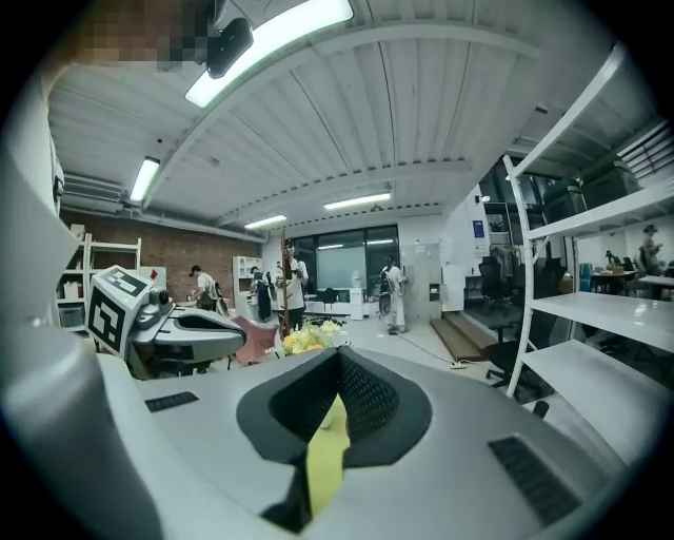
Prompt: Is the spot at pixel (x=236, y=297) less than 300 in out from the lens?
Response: yes

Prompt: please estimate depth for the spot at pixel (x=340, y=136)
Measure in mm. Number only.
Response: 1619

